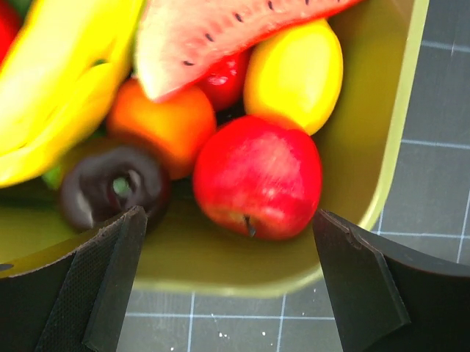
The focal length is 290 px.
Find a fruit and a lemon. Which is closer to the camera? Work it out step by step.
Fruit: at (257, 176), depth ~ 15.1 cm
Lemon: at (294, 73), depth ~ 17.1 cm
Depths: 15.1 < 17.1
Answer: fruit
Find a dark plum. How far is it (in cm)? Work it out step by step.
Location: (116, 176)
Edge pixels: (60, 186), (169, 179)
Apparent size = sqrt((169 - 60)**2 + (186 - 179)**2) = 109 px
Real size ~ 5.5 cm
Depth = focal length * real size / apparent size = 290 * 5.5 / 109 = 14.6 cm
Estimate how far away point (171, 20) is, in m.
0.148
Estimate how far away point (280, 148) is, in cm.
15.5
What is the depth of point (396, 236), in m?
0.335
